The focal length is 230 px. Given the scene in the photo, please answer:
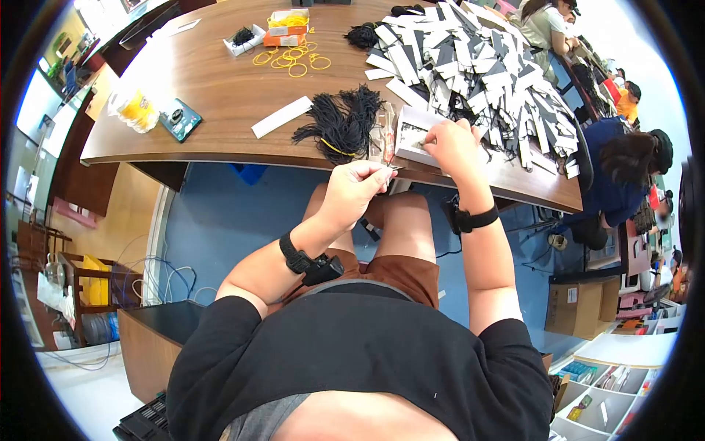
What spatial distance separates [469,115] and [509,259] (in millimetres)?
305

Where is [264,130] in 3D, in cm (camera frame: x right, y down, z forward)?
(-16.6, -15.8, 38.6)

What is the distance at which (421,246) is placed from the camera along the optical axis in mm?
530

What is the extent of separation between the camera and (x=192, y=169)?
3.544 feet

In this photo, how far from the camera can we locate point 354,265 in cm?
55.3

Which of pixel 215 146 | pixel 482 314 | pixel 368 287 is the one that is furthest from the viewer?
pixel 368 287

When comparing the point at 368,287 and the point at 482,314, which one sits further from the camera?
the point at 368,287

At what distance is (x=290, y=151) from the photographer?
0.384 meters

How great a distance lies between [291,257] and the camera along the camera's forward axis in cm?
31.1

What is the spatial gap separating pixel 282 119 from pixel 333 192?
0.210m

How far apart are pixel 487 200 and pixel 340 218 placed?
22.5 centimetres

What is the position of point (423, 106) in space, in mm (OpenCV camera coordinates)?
(148, -221, 418)

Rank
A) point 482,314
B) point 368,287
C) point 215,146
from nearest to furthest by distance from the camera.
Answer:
point 482,314 < point 215,146 < point 368,287

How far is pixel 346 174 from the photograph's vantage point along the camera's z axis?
0.291 m

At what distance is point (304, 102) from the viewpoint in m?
0.406

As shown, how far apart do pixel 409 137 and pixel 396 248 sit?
25.8cm

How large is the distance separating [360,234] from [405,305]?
830mm

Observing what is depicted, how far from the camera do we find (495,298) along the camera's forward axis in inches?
11.74

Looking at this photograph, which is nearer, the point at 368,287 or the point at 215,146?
the point at 215,146

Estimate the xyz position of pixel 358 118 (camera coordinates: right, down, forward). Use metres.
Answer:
(0.012, -0.173, 0.389)

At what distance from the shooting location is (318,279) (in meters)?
0.350

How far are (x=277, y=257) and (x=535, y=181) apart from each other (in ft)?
1.956

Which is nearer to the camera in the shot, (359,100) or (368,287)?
(359,100)
